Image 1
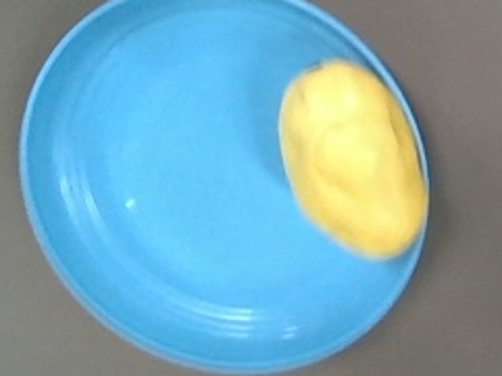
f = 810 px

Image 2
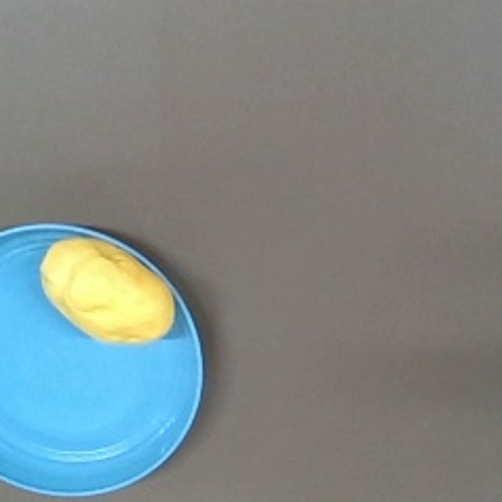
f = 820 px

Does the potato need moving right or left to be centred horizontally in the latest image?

Right.

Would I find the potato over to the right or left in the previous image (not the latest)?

Right.

